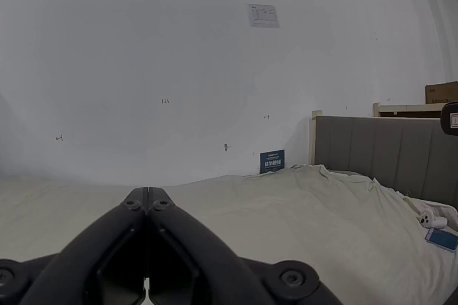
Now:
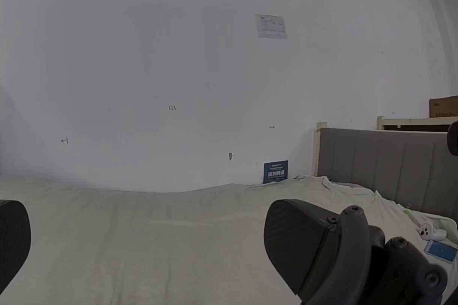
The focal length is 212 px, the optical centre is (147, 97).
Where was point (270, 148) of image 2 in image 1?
[265, 138]
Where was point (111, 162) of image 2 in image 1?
[106, 157]
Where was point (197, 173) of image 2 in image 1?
[193, 165]
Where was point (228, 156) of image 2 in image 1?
[223, 147]
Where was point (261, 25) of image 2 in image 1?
[253, 15]
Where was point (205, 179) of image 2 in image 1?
[201, 171]
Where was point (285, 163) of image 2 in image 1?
[282, 152]
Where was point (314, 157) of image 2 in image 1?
[311, 145]
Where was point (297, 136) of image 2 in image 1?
[292, 126]
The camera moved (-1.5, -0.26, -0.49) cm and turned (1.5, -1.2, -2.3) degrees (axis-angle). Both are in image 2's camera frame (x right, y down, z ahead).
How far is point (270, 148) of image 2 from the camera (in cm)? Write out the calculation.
Same point in image 1: (265, 138)
Lens distortion: too large to triangulate
Depth by eye ~ 112.3 cm
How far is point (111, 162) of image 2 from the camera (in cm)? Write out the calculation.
Same point in image 1: (106, 157)
Lens distortion: small
Corrected for the turn = (106, 157) rotated by (-1.5, 1.2, 2.3) degrees = (108, 161)
Shift in x = 108 - 111 = -3 px, too small to triangulate
Depth by eye ~ 117.9 cm
